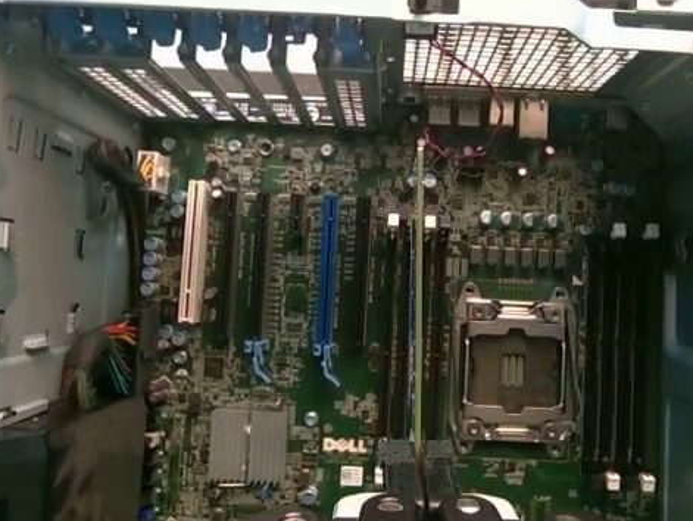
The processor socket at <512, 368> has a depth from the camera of 34.8 cm.
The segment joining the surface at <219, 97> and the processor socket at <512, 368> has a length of 23.1 cm.
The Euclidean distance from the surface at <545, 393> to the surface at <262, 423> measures 17.1 cm.
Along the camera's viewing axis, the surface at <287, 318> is 36.1 cm out.
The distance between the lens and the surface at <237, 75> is 27.5 cm.
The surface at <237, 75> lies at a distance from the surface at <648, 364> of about 28.8 cm.
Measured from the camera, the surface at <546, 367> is 34.7 cm away.
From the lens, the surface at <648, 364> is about 34.3 cm away.
